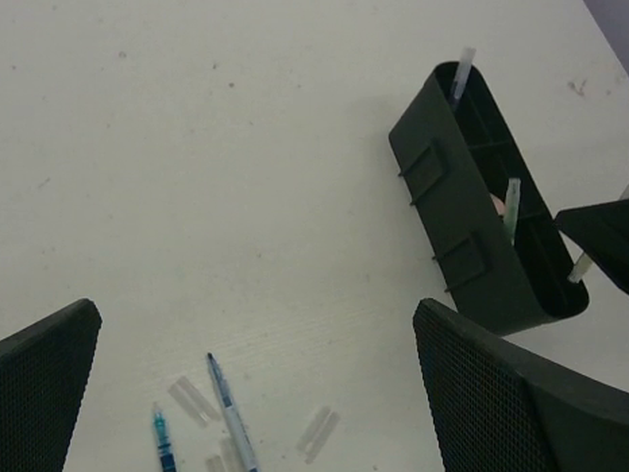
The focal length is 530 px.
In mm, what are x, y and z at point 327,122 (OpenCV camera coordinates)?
(12, -116, 541)

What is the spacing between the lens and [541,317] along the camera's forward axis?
0.408 metres

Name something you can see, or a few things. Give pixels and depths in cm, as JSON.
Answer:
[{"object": "worktop", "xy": [110, 124], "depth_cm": 46.7}]

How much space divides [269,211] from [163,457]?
22.5cm

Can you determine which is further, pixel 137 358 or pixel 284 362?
pixel 284 362

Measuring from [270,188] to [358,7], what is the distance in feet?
0.900

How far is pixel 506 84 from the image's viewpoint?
2.109ft

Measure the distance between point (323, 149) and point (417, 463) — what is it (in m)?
0.298

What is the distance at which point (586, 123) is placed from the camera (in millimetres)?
657

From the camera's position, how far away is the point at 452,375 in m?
0.120

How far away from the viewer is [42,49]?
0.478 meters

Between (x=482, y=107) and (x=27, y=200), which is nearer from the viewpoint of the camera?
(x=27, y=200)

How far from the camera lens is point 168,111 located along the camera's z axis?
491mm

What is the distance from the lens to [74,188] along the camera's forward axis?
434mm

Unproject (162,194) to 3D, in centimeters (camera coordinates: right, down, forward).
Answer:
(-13.4, -3.6, 45.6)

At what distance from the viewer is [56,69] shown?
47.4 cm

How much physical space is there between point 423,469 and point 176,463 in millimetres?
198
